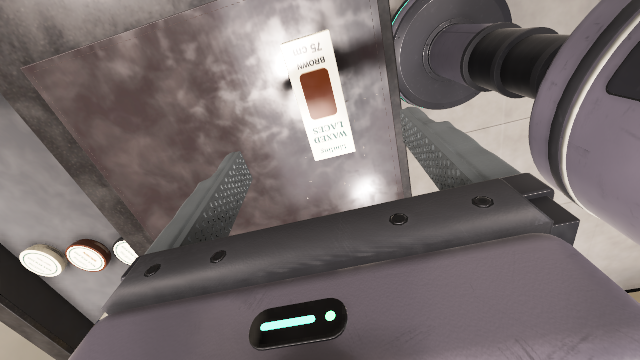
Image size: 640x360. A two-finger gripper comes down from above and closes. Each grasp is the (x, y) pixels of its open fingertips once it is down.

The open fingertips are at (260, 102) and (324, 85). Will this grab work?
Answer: No

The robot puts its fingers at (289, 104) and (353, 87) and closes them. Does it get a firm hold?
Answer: Yes

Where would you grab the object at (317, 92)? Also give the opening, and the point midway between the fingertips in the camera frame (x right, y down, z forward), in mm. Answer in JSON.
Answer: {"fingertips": [[291, 105], [351, 89]], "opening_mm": 73, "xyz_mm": [1, -96, 308]}

